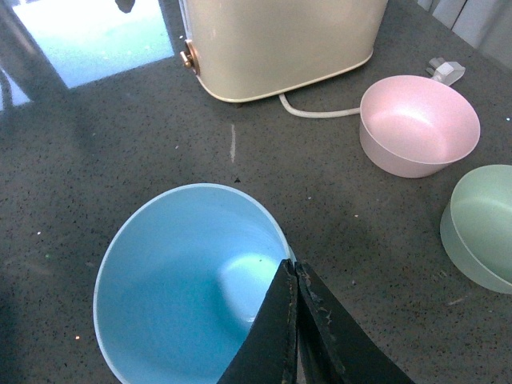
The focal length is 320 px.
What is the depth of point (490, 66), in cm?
43.3
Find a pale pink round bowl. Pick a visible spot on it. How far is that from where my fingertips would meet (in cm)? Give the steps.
Where the fingertips would meet: at (281, 267), depth ≈ 10.0 cm
Pale pink round bowl: at (420, 127), depth ≈ 36.4 cm
Forward = object depth - fingertip depth = 36.4 - 10.0 = 26.4 cm
Right of the fingertips ≈ 18.0 cm
Down from the fingertips ≈ -10.1 cm
Straight-line distance = √(forward² + right² + down²) = √(26.4² + 18.0² + (-10.1)²) = 33.5 cm
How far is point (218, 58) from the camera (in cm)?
33.1
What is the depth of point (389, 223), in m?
0.316
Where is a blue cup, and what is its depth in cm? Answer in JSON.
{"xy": [189, 267], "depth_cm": 16.4}
